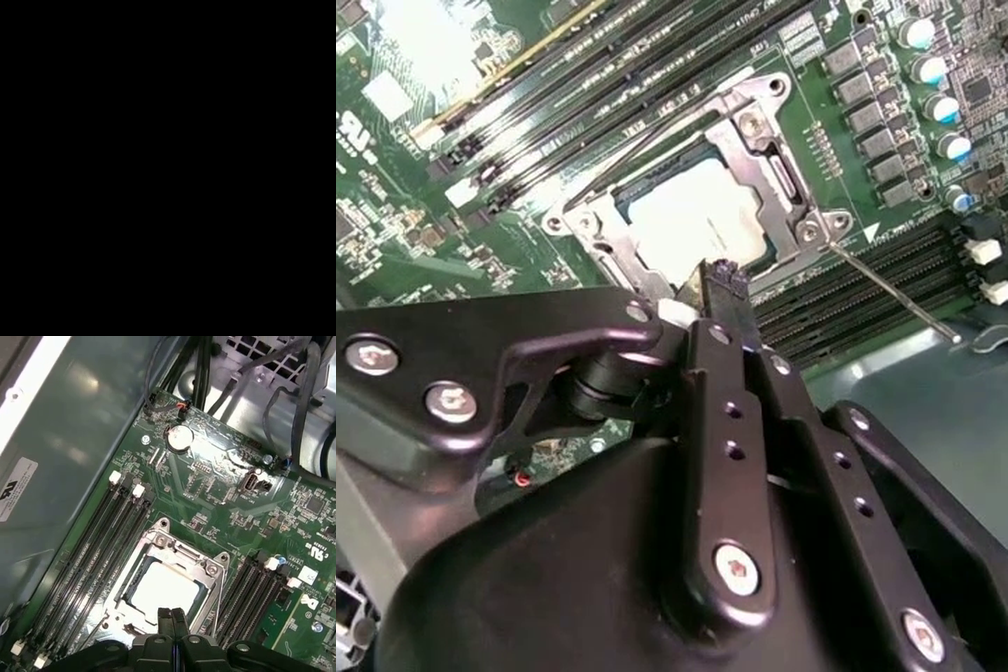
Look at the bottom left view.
Report the depth value at the cpu cover at (180,549). About 21.7 centimeters.
Give the 3D distance separating the cpu cover at (180,549) and the point at (172,411). approx 11.2 centimeters
How far off is the point at (284,352) from whoever took this picture? Depth: 21.1 centimeters.
Can you tell how far the point at (154,431) is from the camera? I'd estimate 22.8 centimeters.
Need depth of the point at (111,458) from the camera. It's roughly 22.6 centimeters from the lens.
What's the depth of the point at (232,642) in this frame? Looks like 21.7 centimeters.
Depth to the point at (49,577), please. Looks like 21.7 centimeters.
